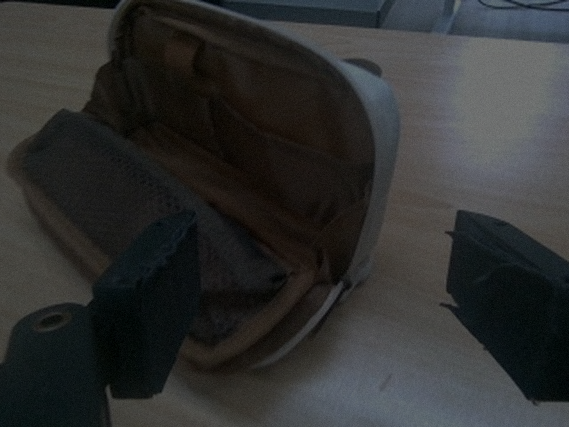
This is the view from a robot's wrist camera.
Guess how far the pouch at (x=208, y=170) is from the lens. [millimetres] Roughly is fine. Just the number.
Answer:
265
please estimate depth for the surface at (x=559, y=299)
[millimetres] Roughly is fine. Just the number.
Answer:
64
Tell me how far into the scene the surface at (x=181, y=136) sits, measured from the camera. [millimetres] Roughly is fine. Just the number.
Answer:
277
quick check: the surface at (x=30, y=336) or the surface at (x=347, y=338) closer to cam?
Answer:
surface at (x=30, y=336)
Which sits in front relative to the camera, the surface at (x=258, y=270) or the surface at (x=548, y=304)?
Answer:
surface at (x=548, y=304)
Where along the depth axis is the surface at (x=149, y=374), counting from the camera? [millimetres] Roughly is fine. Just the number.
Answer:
70
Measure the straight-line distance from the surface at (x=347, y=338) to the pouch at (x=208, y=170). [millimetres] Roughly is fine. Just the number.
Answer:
145
